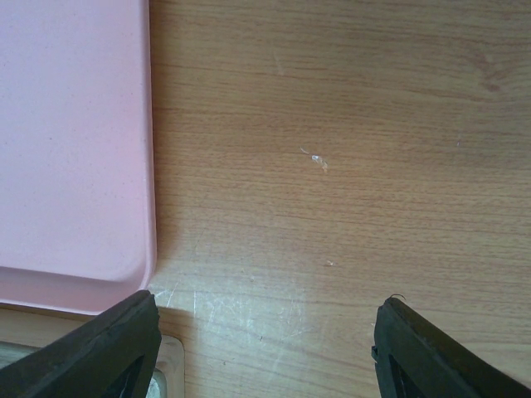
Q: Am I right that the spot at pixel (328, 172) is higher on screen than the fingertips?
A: Yes
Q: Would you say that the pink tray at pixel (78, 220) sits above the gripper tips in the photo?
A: Yes
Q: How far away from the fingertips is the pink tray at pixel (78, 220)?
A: Roughly 0.111 metres
